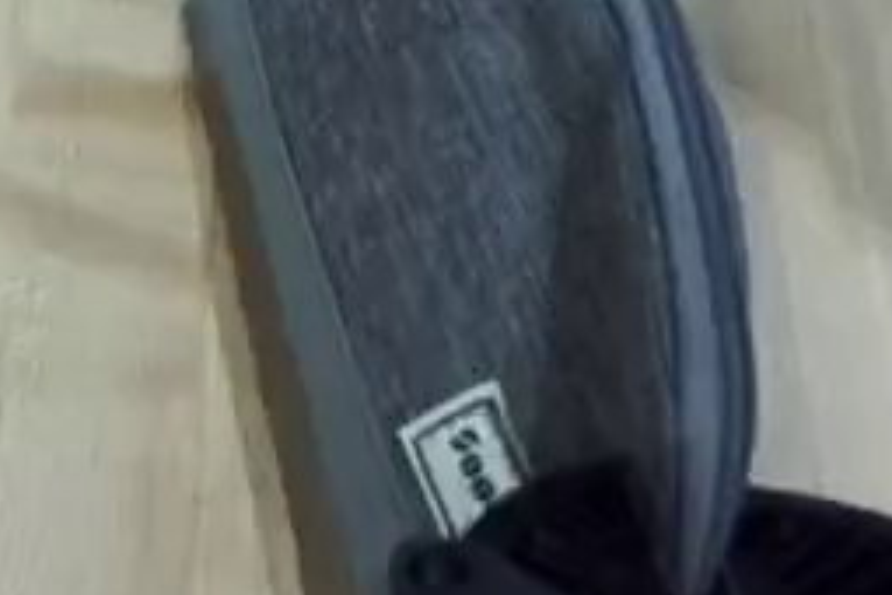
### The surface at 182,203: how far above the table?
0.000 m

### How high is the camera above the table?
0.248 m

